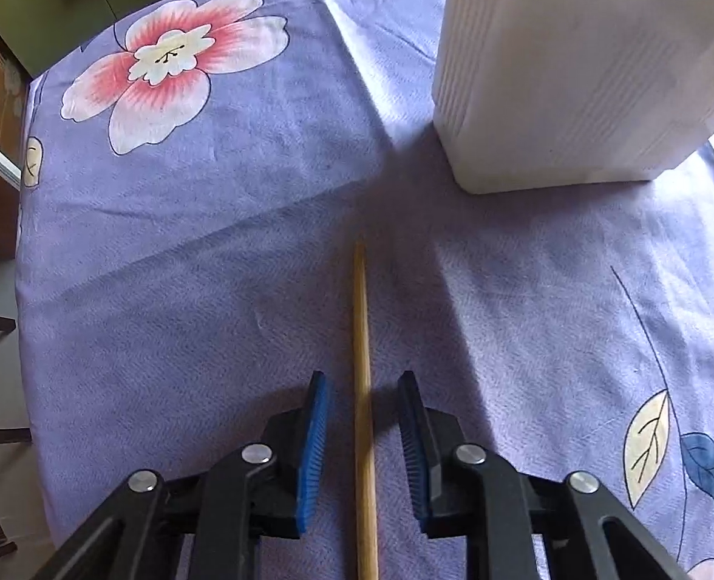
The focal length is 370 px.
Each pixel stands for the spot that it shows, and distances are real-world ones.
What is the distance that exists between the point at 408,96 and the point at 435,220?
0.070 m

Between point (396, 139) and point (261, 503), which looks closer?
point (261, 503)

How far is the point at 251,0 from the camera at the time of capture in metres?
0.201

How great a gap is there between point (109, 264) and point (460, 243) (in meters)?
0.154

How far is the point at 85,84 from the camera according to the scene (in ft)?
0.608

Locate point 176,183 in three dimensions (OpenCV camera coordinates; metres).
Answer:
(-0.084, -0.050, 0.154)

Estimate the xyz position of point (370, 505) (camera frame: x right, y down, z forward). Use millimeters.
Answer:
(5, 75, 115)

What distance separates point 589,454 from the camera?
0.117m

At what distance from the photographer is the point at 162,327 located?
13.5 centimetres

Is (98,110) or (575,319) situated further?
(98,110)

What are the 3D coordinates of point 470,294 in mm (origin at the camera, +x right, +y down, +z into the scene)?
(43, 2, 137)

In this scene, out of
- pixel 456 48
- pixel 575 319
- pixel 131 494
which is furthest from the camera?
pixel 575 319

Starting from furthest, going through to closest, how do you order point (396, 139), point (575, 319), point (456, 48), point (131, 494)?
point (396, 139)
point (575, 319)
point (456, 48)
point (131, 494)

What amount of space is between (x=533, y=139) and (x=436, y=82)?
4.9 cm

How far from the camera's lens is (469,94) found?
10.7 centimetres

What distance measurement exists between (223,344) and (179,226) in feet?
0.187

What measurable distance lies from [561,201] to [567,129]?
0.050 meters

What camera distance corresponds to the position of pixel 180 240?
14.5 centimetres

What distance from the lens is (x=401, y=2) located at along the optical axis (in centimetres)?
19.4

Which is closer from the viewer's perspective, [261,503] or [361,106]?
[261,503]

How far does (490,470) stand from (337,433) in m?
0.065

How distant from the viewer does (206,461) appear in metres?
0.120

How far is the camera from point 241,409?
0.413 ft
